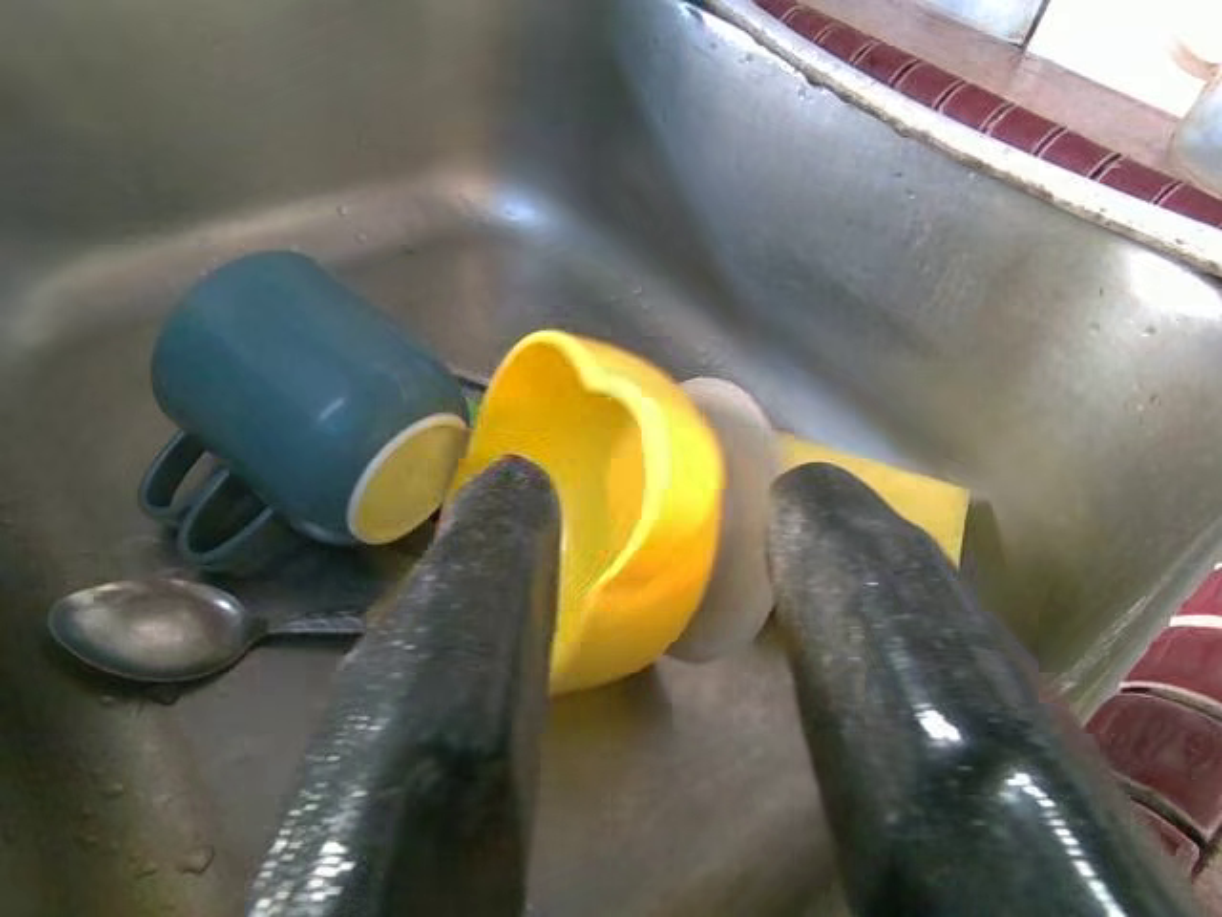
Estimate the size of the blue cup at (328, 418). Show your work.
Real size ≈ 10.8 cm
Edges: (158, 402), (466, 432)
Size in pixels = √((466 − 158)² + (432 − 402)²) = 309 px
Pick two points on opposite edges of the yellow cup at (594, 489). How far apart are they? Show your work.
Real size ≈ 10.8 cm
Edges: (521, 343), (671, 640)
Size in pixels = √((671 − 521)² + (640 − 343)²) = 333 px
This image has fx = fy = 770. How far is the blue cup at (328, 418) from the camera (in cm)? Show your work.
Depth = focal length × real size / size in pixels = 770 × 10.8 / 309 = 26.9 cm
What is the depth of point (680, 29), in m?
0.326
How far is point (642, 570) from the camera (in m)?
0.194
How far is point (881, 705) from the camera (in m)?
0.062
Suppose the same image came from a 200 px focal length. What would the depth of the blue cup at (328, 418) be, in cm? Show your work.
Depth = focal length × real size / size in pixels = 200 × 10.8 / 309 = 7.0 cm
